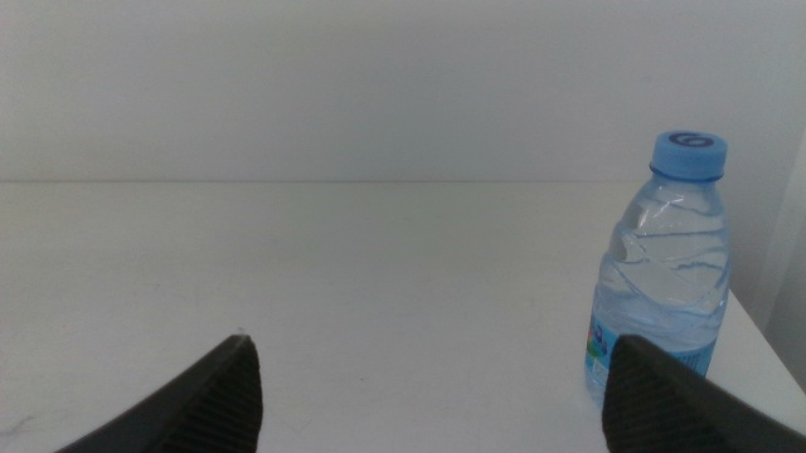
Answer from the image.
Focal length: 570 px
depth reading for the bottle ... 26.8 centimeters
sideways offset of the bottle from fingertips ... right: 11.5 centimeters
